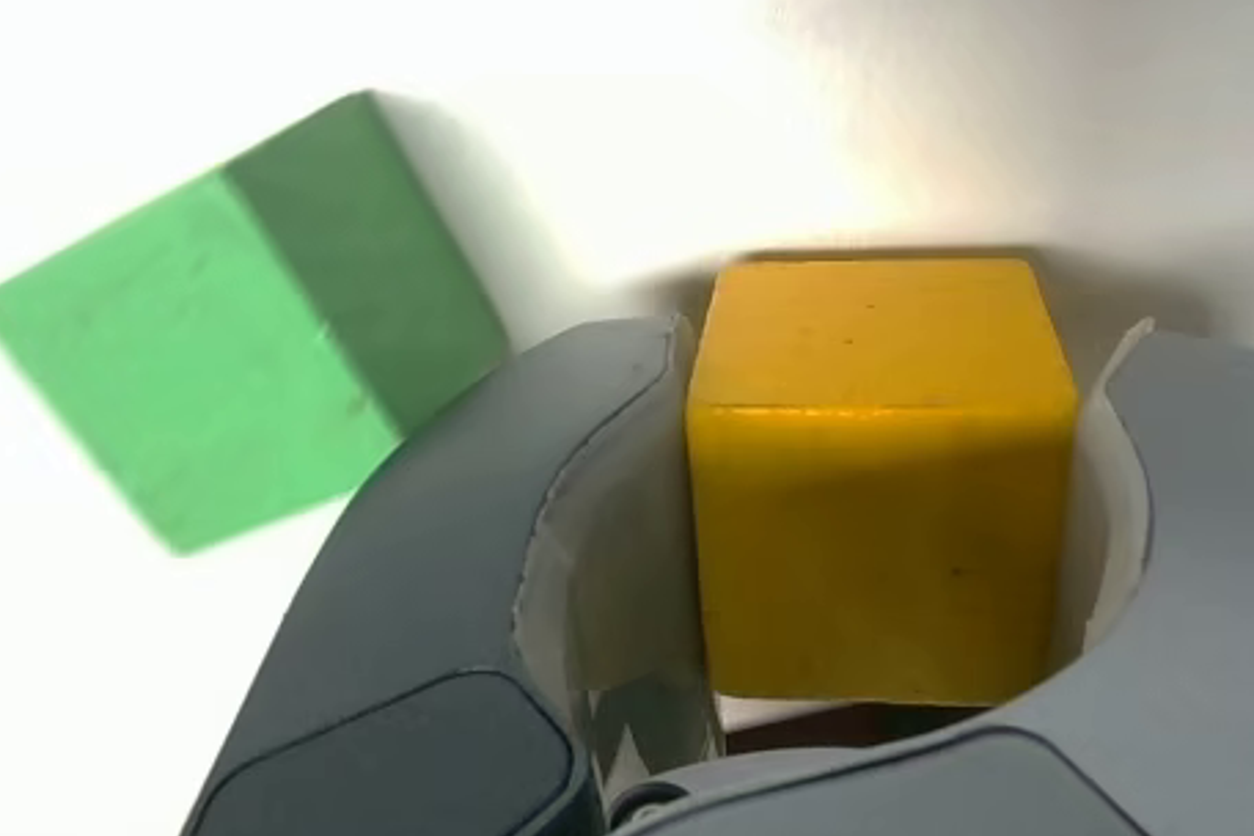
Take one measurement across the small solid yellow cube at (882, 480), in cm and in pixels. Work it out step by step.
True span ~ 5.3 cm
Opposite edges: (882, 259), (882, 699)
Span in the image = 699 - 259 = 440 px
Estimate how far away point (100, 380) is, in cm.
12.7
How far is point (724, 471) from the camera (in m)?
0.111
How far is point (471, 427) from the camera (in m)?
0.102
